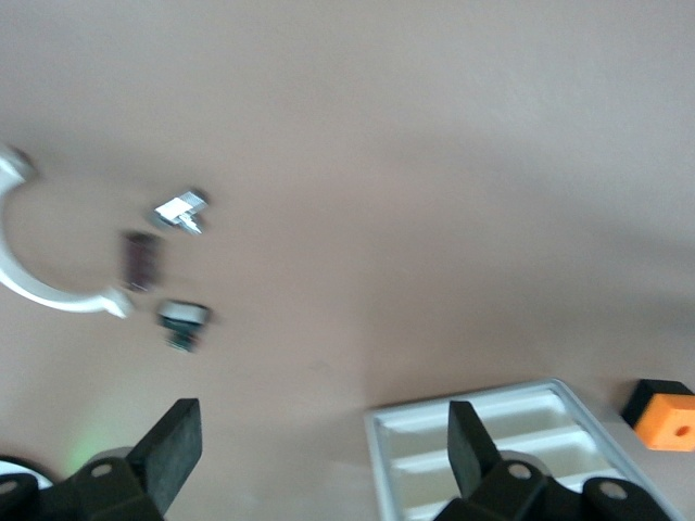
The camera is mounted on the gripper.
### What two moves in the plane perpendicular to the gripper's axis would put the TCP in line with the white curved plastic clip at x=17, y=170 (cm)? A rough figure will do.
Left 32 cm, up 13 cm.

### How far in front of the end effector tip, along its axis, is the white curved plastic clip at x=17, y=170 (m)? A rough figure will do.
0.26 m.

